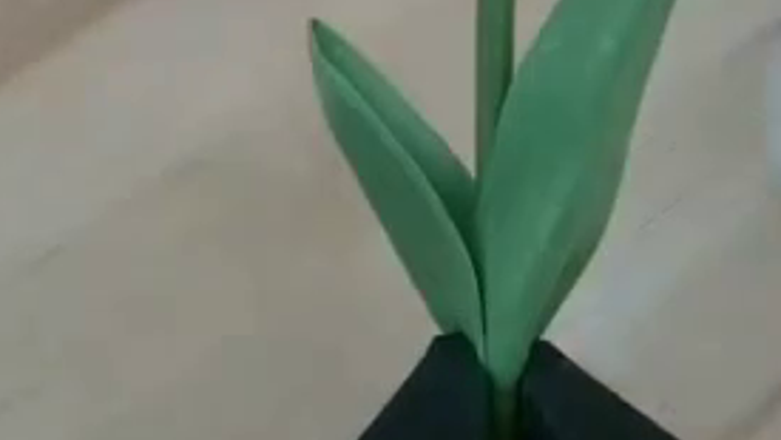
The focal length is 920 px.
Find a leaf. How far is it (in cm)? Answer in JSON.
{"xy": [407, 166], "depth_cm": 11.3}
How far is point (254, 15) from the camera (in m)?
0.224
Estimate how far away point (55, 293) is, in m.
0.207
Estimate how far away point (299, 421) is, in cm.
21.0
